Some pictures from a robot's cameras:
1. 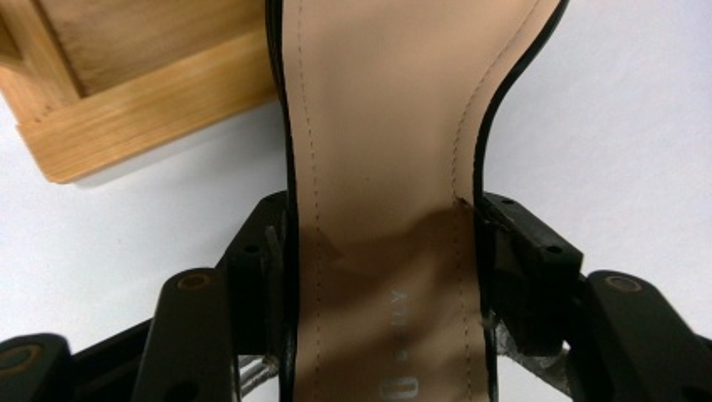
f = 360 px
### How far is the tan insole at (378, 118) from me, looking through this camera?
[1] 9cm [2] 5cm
1

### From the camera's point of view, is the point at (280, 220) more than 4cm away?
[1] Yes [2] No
1

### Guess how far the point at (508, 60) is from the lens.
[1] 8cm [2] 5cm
1

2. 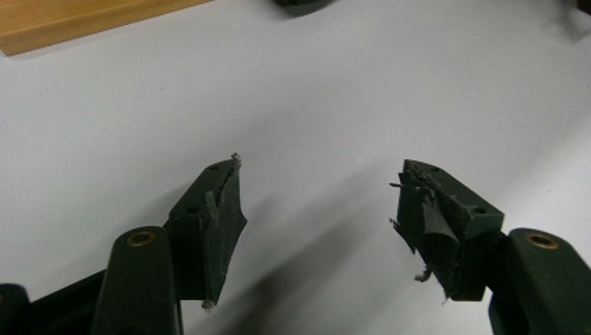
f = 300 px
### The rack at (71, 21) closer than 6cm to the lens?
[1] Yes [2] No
2

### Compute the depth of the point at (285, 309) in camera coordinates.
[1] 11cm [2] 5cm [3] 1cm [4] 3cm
1

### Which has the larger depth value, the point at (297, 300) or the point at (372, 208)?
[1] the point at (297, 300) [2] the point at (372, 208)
2

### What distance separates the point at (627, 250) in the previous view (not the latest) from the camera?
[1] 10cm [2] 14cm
2

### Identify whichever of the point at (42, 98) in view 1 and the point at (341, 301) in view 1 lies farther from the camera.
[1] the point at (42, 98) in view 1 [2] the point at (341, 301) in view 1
1

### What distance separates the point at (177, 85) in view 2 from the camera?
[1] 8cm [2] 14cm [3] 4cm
2

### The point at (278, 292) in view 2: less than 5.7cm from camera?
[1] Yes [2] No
2

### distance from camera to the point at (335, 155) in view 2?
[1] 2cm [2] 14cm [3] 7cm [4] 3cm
2

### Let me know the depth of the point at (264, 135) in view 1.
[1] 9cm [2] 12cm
2

